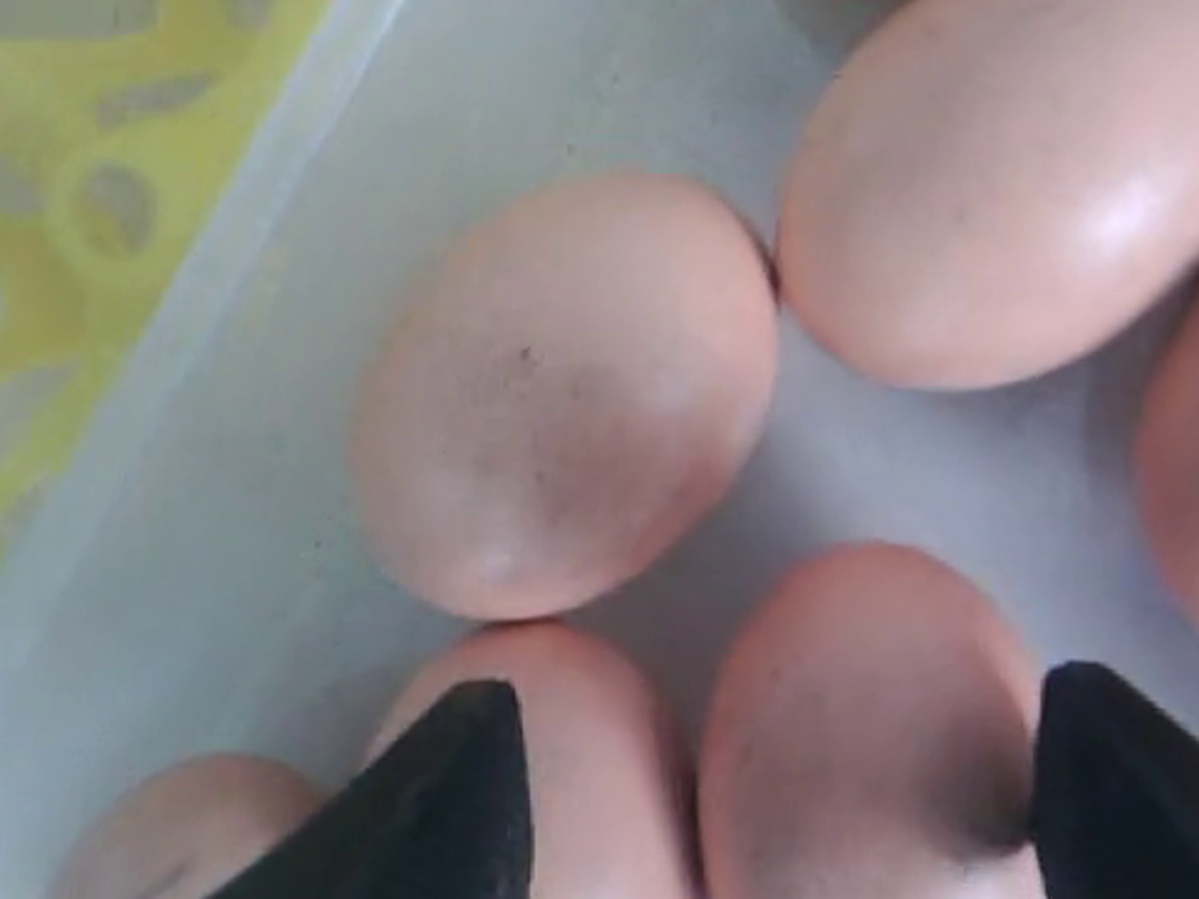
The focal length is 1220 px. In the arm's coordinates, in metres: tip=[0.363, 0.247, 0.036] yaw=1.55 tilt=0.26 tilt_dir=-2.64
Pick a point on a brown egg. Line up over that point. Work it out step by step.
Brown egg: pixel (1021, 162)
Spot straight below the gripper: (780, 750)
Offset right in the picture ~ 0.022 m
Offset up in the picture ~ 0.058 m
Picture right, in the arm's axes = (cos(yaw), sin(yaw)) = (cos(1.55), sin(1.55)) = (0.021, 1.000)
Picture up, in the arm's axes = (-sin(yaw), cos(yaw)) = (-1.000, 0.021)
Move = offset right * picture right + offset up * picture up = 0.022 * (0.021, 1.000) + 0.058 * (-1.000, 0.021) = (-0.058, 0.023) m
Goal = tip + move = (0.363, 0.247) + (-0.058, 0.023) = (0.305, 0.270) m
Length of the move = sqrt((-0.058)**2 + 0.023**2) = 0.062 m
Lined up before the move (within 0.02 m)? 0.062 >= 0.02, so no
